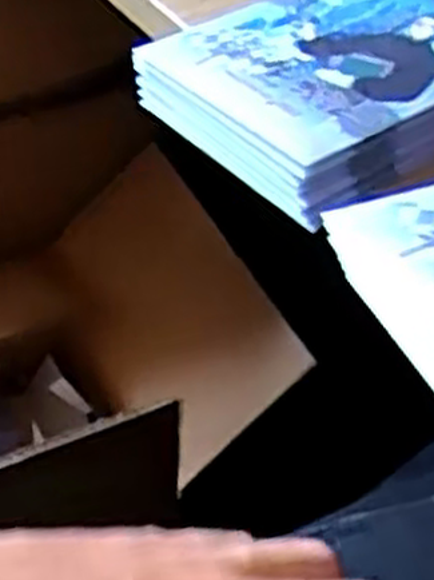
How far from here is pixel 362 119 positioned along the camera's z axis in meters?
0.371

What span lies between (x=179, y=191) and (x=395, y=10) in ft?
1.549

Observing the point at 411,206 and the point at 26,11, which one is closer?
the point at 411,206

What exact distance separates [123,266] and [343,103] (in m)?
0.539

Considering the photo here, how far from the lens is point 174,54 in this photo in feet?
1.355

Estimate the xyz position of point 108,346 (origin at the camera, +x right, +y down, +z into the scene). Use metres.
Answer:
(-0.094, 0.049, 0.875)

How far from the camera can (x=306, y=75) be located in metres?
0.392

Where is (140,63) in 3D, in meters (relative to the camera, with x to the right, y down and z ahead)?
(-0.032, -0.097, 0.423)

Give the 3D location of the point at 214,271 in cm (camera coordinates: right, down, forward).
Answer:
(-0.3, -1.6, 85.4)

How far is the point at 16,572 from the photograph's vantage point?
284 millimetres

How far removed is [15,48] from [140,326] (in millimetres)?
260

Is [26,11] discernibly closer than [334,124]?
No

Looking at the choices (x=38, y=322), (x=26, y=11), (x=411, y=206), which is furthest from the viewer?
(x=38, y=322)

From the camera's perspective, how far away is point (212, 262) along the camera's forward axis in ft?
2.813

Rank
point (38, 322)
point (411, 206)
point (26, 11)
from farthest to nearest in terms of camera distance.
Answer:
point (38, 322) > point (26, 11) > point (411, 206)

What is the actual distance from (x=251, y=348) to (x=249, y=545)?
0.469 m

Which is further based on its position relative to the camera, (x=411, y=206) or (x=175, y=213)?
(x=175, y=213)

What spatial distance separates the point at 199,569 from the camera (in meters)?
0.309

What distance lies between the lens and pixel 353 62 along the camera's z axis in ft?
1.304

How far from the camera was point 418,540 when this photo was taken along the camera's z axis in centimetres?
39.1

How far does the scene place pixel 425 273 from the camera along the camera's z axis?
12.65 inches

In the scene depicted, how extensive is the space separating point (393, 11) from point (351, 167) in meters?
0.094

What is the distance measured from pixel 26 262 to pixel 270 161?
608mm
